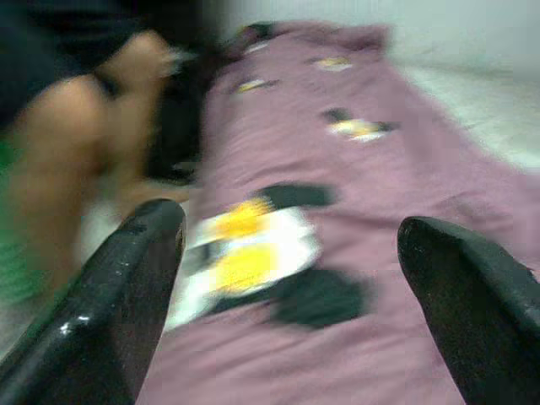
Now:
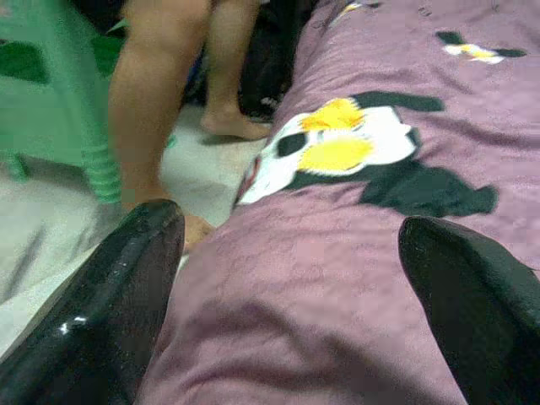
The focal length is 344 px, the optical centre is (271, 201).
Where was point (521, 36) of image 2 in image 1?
[391, 109]
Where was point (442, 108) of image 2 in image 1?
[335, 198]
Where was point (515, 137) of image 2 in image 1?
[394, 221]
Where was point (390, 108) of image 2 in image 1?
[293, 206]
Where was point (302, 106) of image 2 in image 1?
[215, 207]
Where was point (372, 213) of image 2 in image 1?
[286, 334]
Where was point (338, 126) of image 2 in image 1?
[250, 229]
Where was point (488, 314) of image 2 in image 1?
on the gripper
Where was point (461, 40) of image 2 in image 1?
[347, 117]
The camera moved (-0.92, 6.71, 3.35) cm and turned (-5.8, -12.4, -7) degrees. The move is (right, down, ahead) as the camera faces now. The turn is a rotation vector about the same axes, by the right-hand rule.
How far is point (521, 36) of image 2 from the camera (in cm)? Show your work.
Same point in image 1: (391, 109)
Lens distortion: small
Corrected for the turn = (391, 109) rotated by (5.8, 12.4, 7) degrees = (504, 80)
Parallax in y = 80 - 36 = 44 px
Pixels from centre = 80 - 201 = -121 px
Depth = (focal length × move down - pixels from centre × move ahead) / parallax = (344 × 6.71 - (-121) × 3.35) / 44 = (2308.24 - (-405.35)) / 44 = 2713.59 / 44 = 61.7 cm
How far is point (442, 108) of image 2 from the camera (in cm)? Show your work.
Same point in image 1: (335, 198)
Lens distortion: small
Corrected for the turn = (335, 198) rotated by (5.8, 12.4, 7) degrees = (419, 175)
Parallax in y = 175 - 108 = 67 px
Pixels from centre = 175 - 201 = -26 px
Depth = (focal length × move down - pixels from centre × move ahead) / parallax = (344 × 6.71 - (-26) × 3.35) / 67 = (2308.24 - (-87.1)) / 67 = 2395.34 / 67 = 35.8 cm
